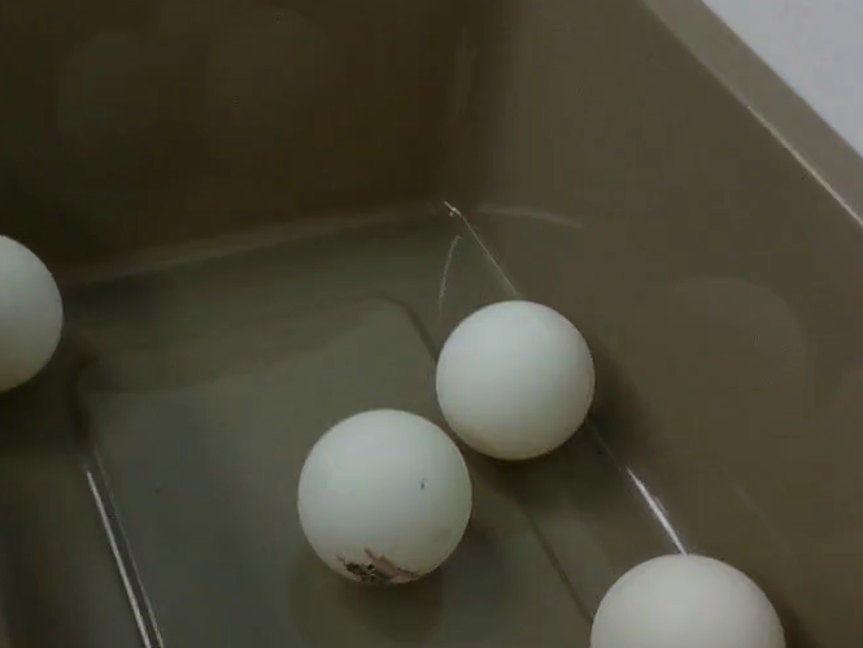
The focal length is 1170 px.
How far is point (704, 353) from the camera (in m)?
0.294
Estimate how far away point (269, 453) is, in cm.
31.2
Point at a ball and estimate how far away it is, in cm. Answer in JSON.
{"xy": [383, 475], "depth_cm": 26.7}
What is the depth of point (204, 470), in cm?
30.5
